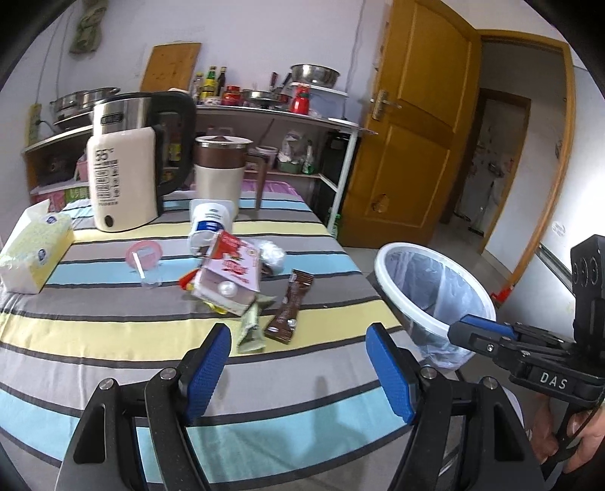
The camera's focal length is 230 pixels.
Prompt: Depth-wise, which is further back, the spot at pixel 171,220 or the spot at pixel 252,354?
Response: The spot at pixel 171,220

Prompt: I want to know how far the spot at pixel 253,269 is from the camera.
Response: 8.3 inches

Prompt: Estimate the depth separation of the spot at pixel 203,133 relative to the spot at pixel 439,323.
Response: 31.3 inches

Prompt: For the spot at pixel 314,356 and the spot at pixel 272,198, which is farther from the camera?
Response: The spot at pixel 272,198

